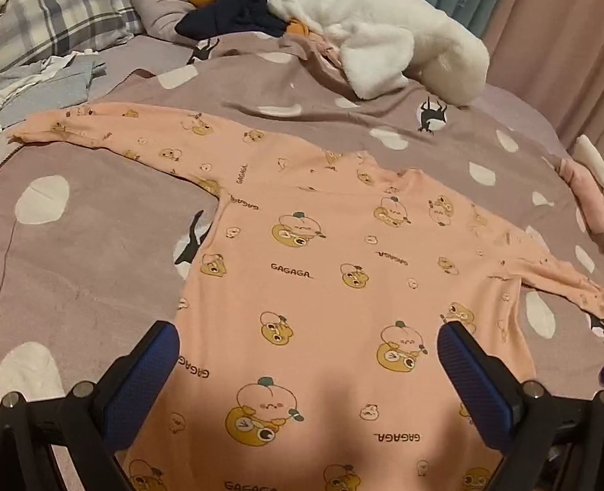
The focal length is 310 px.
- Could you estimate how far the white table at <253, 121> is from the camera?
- Not in the image
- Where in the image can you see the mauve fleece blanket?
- <75, 260>
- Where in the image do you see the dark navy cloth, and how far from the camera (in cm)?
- <236, 11>, 50 centimetres
